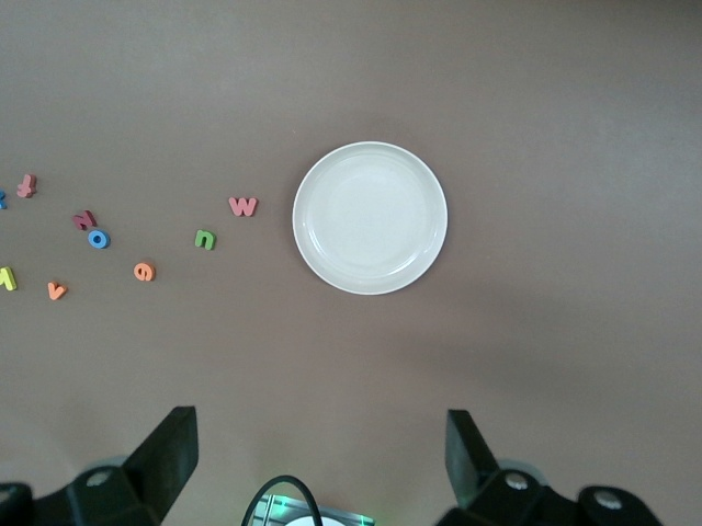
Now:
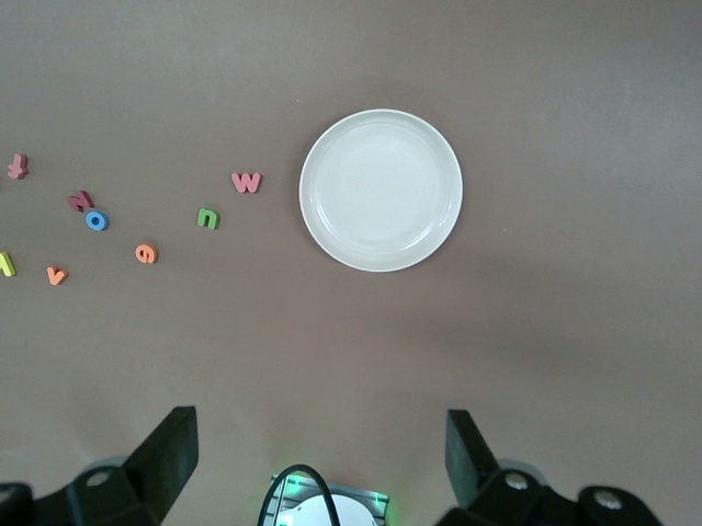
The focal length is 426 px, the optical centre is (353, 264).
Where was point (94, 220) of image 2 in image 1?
[96, 239]
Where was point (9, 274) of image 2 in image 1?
[11, 288]
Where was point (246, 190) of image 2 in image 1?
[242, 213]
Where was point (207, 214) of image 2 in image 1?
[205, 235]
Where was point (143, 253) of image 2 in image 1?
[141, 271]
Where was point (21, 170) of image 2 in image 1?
[29, 189]
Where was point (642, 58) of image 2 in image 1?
[614, 101]
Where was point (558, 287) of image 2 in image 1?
[540, 314]
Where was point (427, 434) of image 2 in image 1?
[412, 456]
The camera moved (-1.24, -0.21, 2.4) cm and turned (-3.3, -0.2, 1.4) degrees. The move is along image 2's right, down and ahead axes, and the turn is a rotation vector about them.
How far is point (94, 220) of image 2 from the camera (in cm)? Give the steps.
Match in image 1: (96, 239)
Lens distortion: small
Without the rotation = (96, 239) rotated by (3.3, 0.2, -1.4) degrees = (96, 221)
Parallax in x = 96 − 94 = 2 px, too small to triangulate
Estimated depth ≈ 56.3 cm
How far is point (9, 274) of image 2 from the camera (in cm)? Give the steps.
Match in image 1: (11, 288)
Lens distortion: small
Without the rotation = (11, 288) rotated by (3.3, 0.2, -1.4) degrees = (15, 272)
Parallax in x = 15 − 9 = 6 px, too small to triangulate
Estimated depth ≈ 58.5 cm
